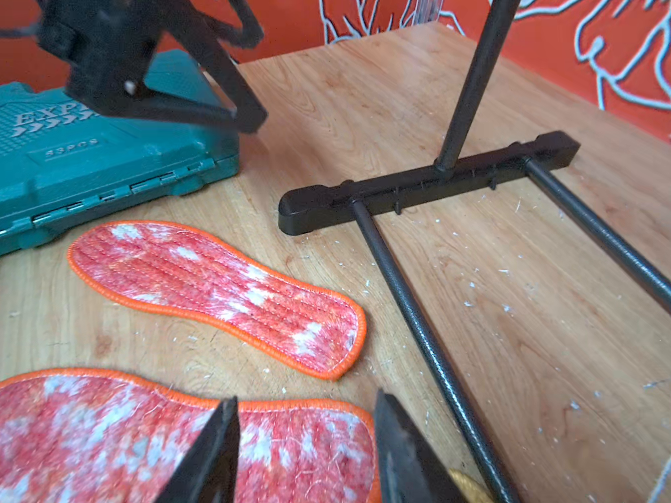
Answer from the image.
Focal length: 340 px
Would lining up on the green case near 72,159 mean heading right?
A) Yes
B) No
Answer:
B
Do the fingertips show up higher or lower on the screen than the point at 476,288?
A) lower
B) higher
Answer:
A
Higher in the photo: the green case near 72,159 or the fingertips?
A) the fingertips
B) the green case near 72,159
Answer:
B
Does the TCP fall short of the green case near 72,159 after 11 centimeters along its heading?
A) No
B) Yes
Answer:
B
